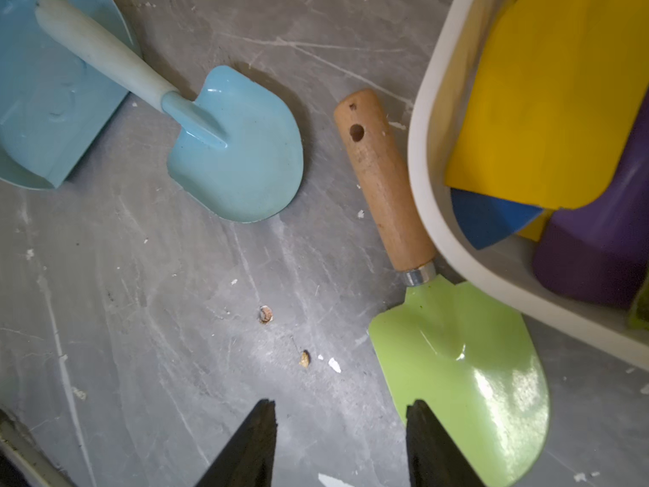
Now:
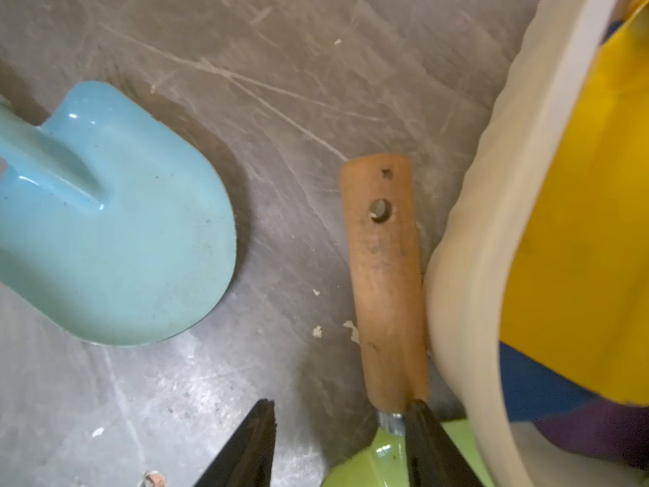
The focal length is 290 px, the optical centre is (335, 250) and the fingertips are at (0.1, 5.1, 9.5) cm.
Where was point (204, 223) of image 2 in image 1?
[283, 146]
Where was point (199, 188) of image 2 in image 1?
[280, 124]
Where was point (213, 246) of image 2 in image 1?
[290, 161]
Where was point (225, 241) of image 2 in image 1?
[297, 157]
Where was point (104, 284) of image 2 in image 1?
[231, 191]
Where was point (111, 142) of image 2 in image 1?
[230, 104]
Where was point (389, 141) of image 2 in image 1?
[410, 64]
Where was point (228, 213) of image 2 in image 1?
[298, 138]
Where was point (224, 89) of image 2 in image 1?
[291, 55]
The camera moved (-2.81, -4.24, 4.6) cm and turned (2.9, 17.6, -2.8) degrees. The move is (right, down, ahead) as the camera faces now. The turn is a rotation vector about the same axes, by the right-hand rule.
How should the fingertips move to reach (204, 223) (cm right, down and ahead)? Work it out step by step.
Match in image 1: (283, 146)
Lens distortion: small, but non-square pixels can throw off triangulation
Estimated depth ≈ 11.1 cm
Right of the camera = (x − centre x) × depth / focal length = (204 − 335) × 11.1 / 290 = -5.0 cm
Down from the camera = (y − centre y) × depth / focal length = (223 − 250) × 11.1 / 290 = -1.0 cm
From the fingertips = (right, down, depth) − fingertips = (-5.0, -1.0, 11.1) − (0.1, 5.1, 9.5) = (-5.1, -6.1, 1.6) cm
Between the fingers? no
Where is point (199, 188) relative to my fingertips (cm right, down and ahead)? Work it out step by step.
Match in image 1: (280, 124)
Lens distortion: small, but non-square pixels can throw off triangulation
Estimated depth ≈ 11.1 cm
Right of the camera ≈ -5.2 cm
Down from the camera ≈ -2.2 cm
From the fingertips = (right, down, depth) − fingertips = (-5.2, -2.2, 11.1) − (0.1, 5.1, 9.5) = (-5.3, -7.3, 1.6) cm
Between the fingers? no
